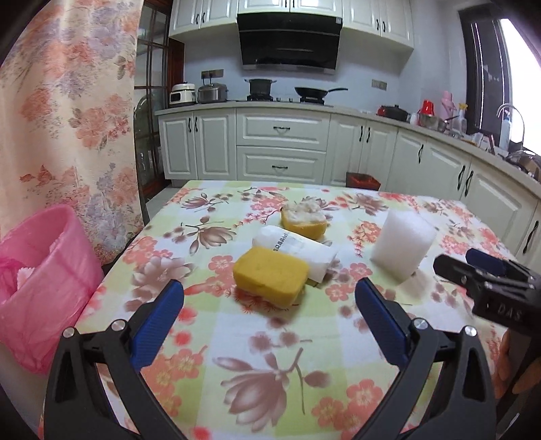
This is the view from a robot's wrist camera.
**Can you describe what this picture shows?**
A black gripper reaches over a flower-patterned table holding a few small white and yellowish objects, in a kitchen with pale cabinets.

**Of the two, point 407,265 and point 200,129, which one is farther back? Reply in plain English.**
Point 200,129, by depth.

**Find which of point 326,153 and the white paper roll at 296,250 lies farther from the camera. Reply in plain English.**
Point 326,153 is deeper.

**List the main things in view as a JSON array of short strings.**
["table with floral cloth", "yellowish block-like object", "white objects", "crumpled tan object", "pink tub", "floral curtain", "cabinets", "pots and pans", "faucet", "black gripper fingers"]

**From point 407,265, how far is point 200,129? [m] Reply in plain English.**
Looks like 1.76 m.

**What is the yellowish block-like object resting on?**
the floral tablecloth

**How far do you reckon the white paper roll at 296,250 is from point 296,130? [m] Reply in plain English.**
I'd say 1.48 m.

